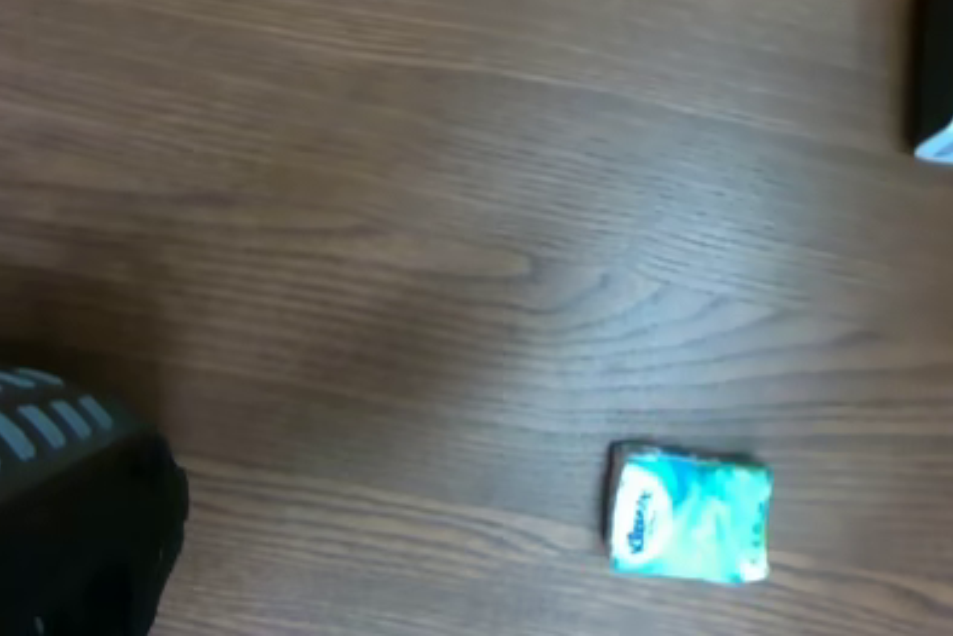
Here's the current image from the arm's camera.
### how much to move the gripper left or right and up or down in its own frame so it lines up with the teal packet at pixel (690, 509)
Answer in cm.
4.9 cm to the right; 21.5 cm down.

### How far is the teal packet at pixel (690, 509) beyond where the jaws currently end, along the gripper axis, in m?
0.193 m.

